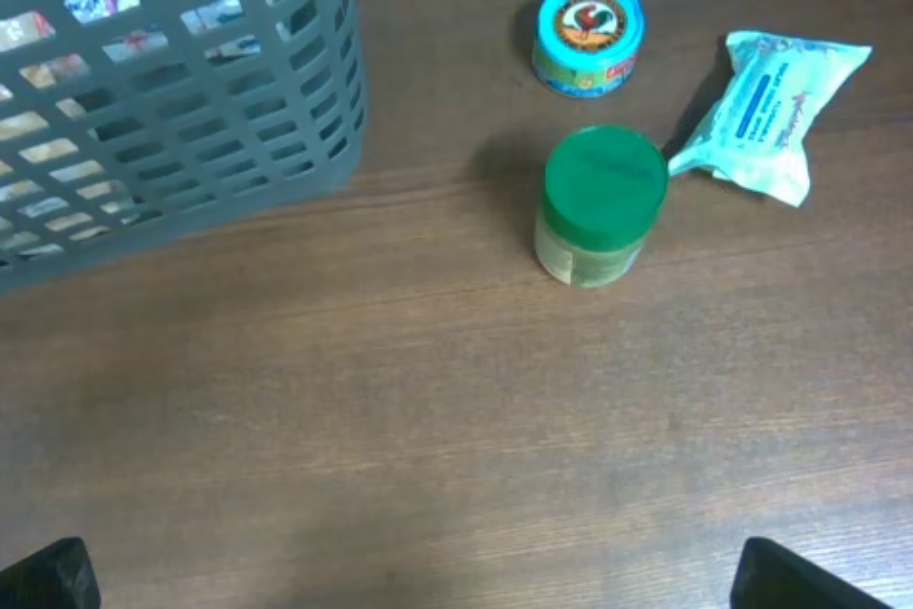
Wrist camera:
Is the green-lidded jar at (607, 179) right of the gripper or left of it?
For the green-lidded jar at (607, 179), it's right.
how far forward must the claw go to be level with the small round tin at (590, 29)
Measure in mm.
Approximately 405 mm.
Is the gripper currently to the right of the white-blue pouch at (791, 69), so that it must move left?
no
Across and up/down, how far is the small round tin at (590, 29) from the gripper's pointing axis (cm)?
It's 11.6 cm right and 9.1 cm up.
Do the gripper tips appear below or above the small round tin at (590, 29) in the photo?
In the photo, the gripper tips are below the small round tin at (590, 29).
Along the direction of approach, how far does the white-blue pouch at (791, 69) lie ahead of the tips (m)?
Something like 0.363 m.
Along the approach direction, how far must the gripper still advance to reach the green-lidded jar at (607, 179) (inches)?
Approx. 10.7 in.
